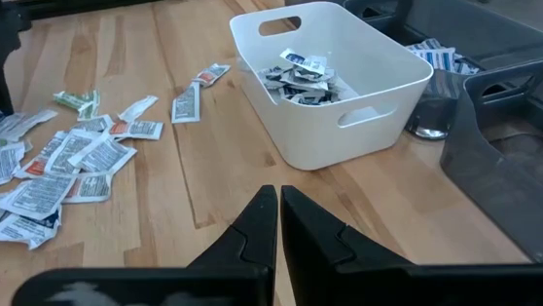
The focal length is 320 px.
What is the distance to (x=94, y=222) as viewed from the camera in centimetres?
26.0

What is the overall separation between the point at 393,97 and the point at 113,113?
304 millimetres

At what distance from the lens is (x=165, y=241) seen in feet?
0.816

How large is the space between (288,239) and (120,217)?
0.218 m

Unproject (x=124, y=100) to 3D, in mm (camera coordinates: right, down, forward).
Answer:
(-184, -65, 385)

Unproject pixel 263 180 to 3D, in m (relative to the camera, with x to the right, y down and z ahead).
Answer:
(-0.008, 0.025, 0.294)

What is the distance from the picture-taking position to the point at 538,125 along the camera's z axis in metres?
0.324

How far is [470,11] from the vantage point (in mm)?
379

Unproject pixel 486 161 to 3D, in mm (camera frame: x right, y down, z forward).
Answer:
(160, 6, 245)

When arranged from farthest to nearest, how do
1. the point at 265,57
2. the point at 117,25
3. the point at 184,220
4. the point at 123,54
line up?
the point at 117,25 → the point at 123,54 → the point at 265,57 → the point at 184,220

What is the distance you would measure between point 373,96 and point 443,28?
239mm

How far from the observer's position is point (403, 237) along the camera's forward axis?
25.2 centimetres

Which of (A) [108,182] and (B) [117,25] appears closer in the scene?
(A) [108,182]

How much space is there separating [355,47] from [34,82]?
0.430m

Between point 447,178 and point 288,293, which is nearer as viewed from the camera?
point 288,293

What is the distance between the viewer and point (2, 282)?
22.3cm

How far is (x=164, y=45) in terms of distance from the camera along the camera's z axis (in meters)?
0.494

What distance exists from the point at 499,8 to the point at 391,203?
3125 mm

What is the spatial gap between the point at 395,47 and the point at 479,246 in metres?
0.185

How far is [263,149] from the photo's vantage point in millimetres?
323

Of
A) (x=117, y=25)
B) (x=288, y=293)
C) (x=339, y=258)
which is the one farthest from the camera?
(x=117, y=25)

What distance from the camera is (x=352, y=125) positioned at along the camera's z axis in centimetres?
26.8

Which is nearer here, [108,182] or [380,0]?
[108,182]
